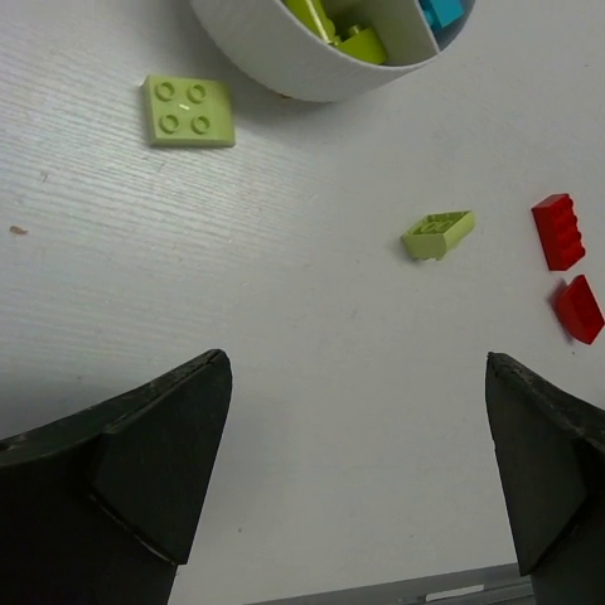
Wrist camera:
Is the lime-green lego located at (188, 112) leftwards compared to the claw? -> Yes
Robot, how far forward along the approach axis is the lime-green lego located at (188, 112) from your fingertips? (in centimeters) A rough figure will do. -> 16 centimeters
